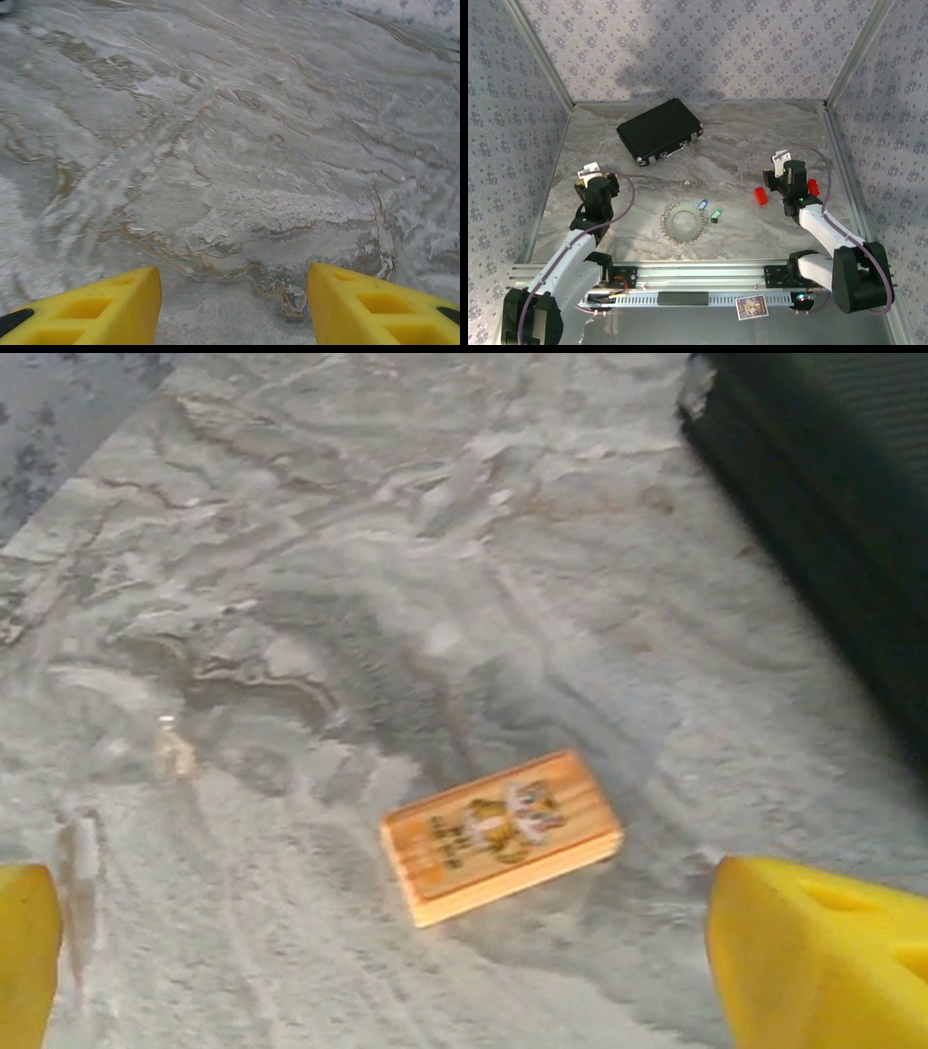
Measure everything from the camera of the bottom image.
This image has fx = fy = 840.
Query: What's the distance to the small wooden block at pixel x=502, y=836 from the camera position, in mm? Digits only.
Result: 225
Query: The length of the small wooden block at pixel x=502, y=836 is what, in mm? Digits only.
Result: 61
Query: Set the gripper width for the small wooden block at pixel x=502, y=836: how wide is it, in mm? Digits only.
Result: 30
